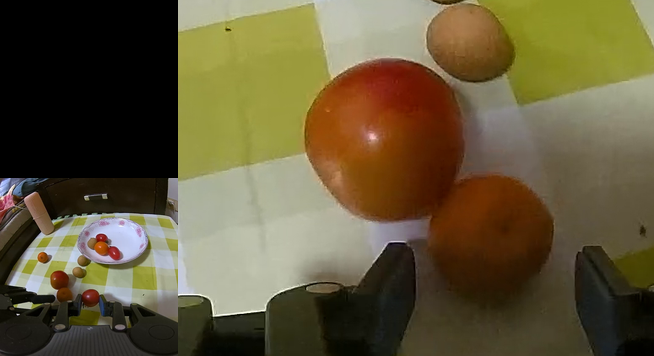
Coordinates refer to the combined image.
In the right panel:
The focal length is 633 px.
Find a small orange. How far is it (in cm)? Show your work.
Location: (489, 235)
Edges: (454, 290), (526, 184)
Apparent size = √((526 - 454)² + (290 - 184)²) = 128 px
True size ≈ 3.2 cm
Depth = focal length · true size / apparent size = 633 · 3.2 / 128 = 15.8 cm
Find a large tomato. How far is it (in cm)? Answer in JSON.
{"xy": [384, 138], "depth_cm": 15.1}
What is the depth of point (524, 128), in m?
0.198
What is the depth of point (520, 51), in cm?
21.1
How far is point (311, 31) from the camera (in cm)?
20.4
